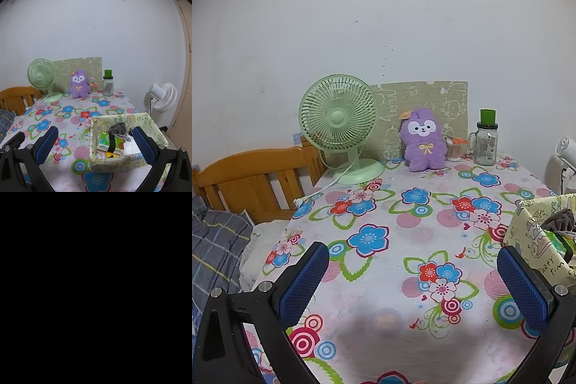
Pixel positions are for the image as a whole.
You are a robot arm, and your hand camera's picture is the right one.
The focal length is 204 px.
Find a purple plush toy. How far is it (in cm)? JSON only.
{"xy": [425, 140], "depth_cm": 63.6}
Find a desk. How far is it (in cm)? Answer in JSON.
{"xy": [409, 219], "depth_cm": 43.4}
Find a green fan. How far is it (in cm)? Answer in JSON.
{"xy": [340, 127], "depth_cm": 48.7}
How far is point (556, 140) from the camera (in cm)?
79.2
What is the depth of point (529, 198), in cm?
46.5
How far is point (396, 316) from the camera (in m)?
0.237
